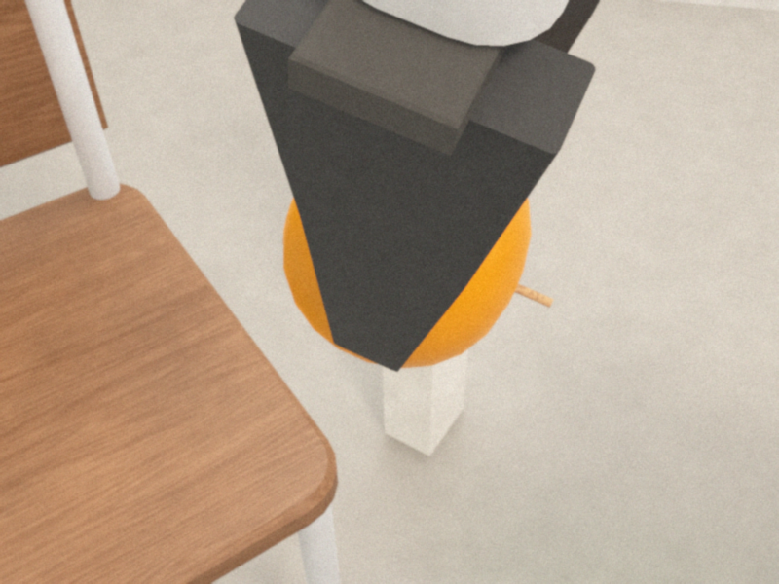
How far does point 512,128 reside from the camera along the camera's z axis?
108mm

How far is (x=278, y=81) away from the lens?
12.1cm

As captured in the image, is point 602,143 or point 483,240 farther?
point 602,143

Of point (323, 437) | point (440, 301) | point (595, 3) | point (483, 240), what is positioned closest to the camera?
point (483, 240)

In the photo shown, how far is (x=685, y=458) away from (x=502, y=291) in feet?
3.376

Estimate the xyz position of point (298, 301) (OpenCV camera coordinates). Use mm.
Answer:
(-23, 2, 226)

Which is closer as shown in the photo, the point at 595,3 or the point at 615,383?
the point at 595,3

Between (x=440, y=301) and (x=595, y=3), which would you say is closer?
(x=440, y=301)

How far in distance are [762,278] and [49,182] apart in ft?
3.997

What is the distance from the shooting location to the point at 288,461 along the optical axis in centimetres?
62.4

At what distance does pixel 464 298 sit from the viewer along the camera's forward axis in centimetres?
20.9

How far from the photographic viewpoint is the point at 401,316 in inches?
7.20

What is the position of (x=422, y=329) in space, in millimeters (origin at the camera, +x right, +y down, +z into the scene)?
(7, 8, 184)

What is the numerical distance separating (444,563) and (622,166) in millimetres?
833

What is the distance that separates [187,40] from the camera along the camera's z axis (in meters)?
1.894

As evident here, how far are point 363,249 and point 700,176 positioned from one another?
4.955 feet

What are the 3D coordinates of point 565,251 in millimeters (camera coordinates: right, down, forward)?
(285, -66, 1429)

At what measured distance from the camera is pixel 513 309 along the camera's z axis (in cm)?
134.4

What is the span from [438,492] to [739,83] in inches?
44.01

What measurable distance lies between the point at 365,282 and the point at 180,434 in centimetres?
49.9

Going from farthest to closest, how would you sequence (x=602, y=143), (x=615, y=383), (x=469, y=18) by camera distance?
(x=602, y=143) > (x=615, y=383) > (x=469, y=18)

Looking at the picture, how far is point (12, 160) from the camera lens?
0.760 metres

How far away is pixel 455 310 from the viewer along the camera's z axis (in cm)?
21.0
